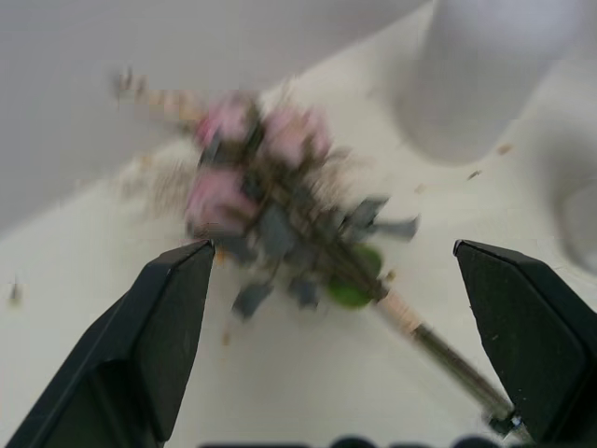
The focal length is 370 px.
The point at [171, 401] to the point at [266, 164], how far (mm)? about 153mm
how far away is the point at [204, 122] from the camera in this shot
Measure in mm. about 194mm
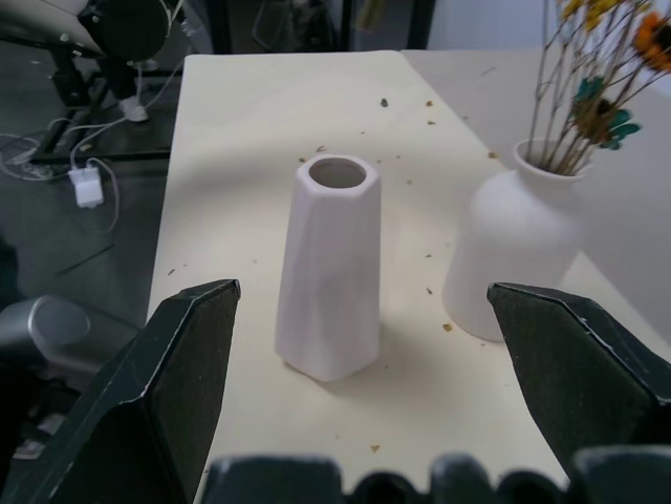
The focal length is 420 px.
The point at [63, 146] to the point at [561, 251], how far (mm)? about 1926mm
how far away is the point at [63, 146] from the camera in this shot
Measure in mm. about 1668mm
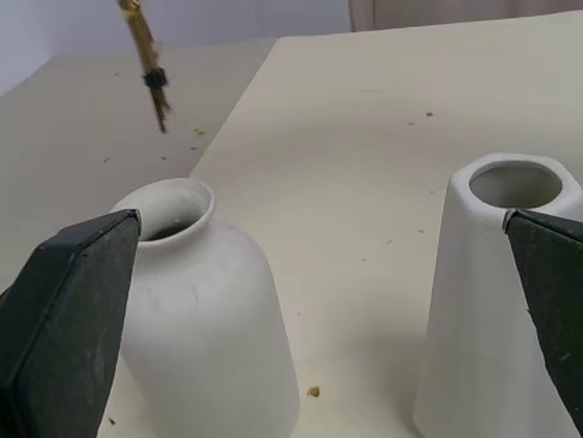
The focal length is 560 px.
The point at [448, 119] to the point at [74, 305], how far (mm)? about 470mm
how far away is the point at [479, 409] from the camera in this shot
Measure in mm. about 217mm
